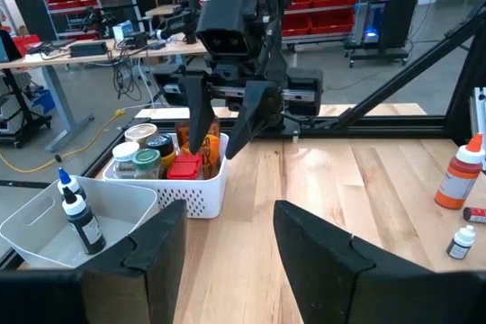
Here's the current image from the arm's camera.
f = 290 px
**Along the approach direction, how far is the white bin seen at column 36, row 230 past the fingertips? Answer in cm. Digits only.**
27.9

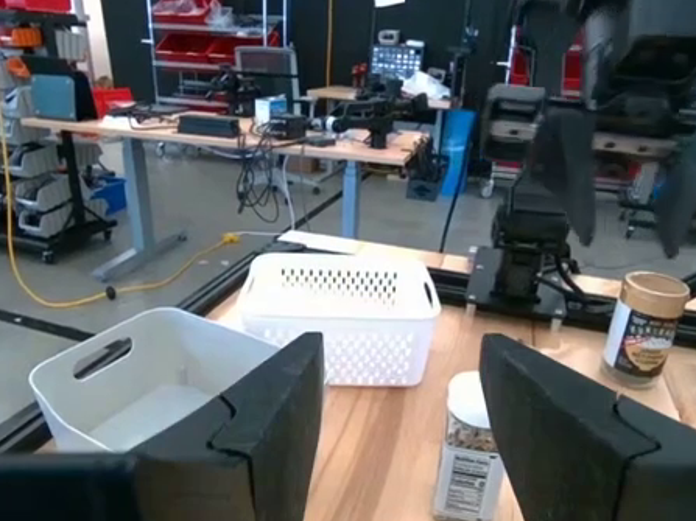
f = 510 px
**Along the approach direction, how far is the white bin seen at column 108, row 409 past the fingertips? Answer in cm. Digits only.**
26.8

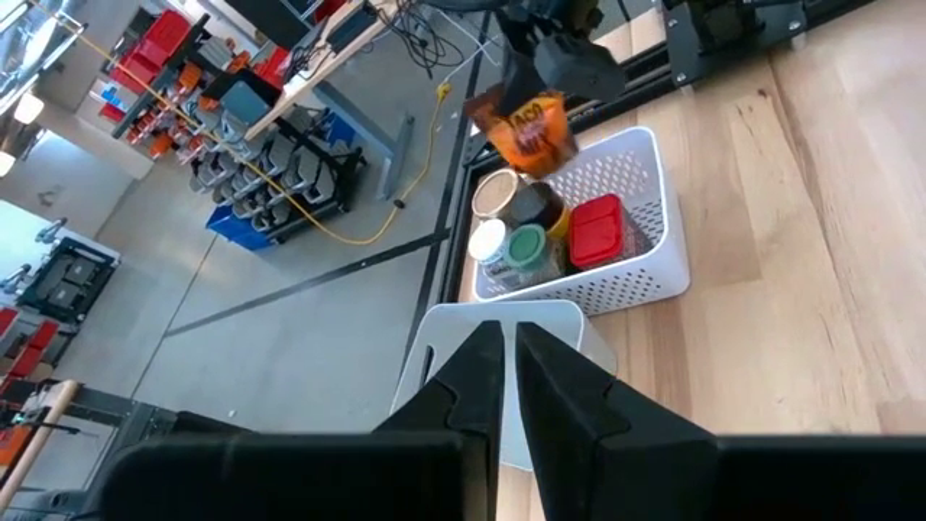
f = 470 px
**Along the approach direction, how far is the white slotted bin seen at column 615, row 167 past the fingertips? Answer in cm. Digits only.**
37.4

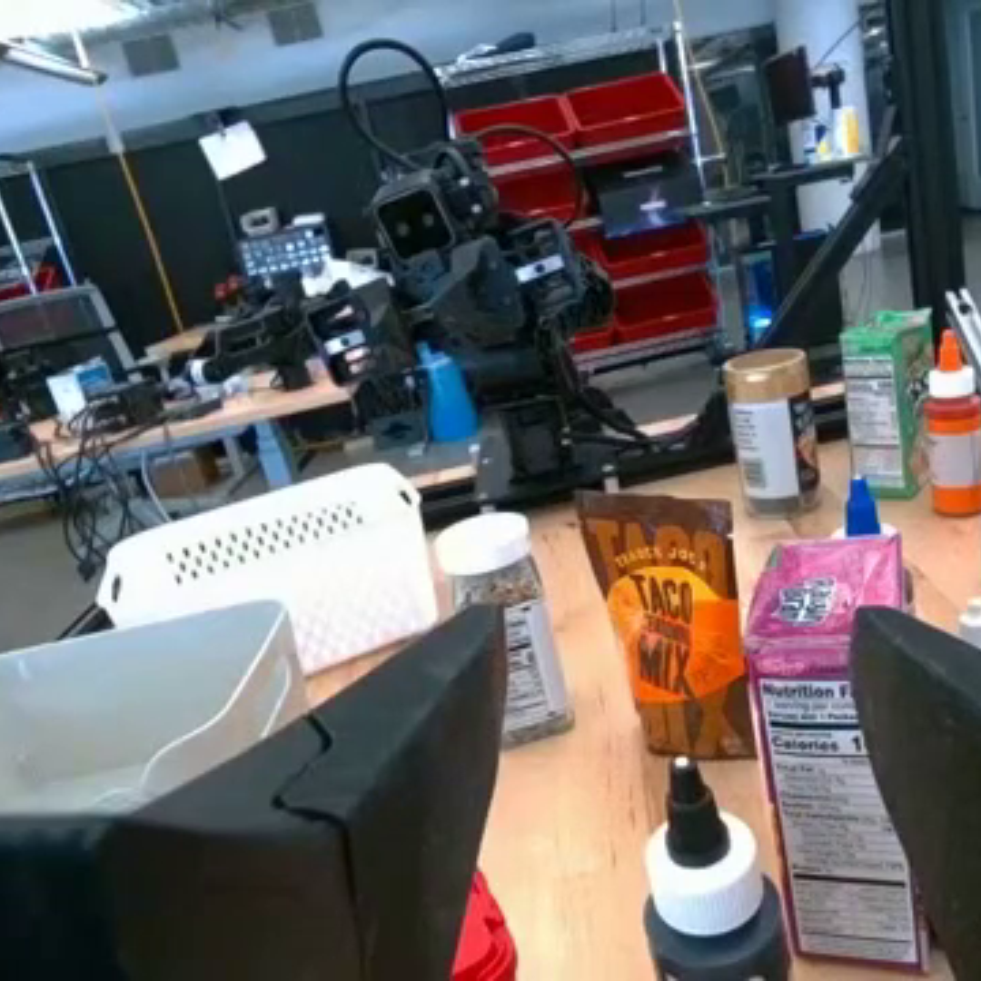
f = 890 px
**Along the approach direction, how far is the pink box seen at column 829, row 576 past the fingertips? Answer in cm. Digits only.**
16.4

